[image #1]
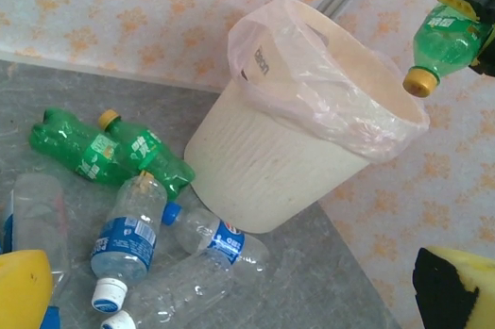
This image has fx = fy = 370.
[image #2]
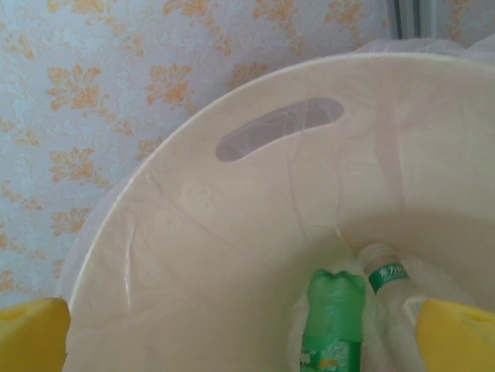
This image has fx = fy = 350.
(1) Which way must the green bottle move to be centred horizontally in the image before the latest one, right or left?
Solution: right
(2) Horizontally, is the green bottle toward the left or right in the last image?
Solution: right
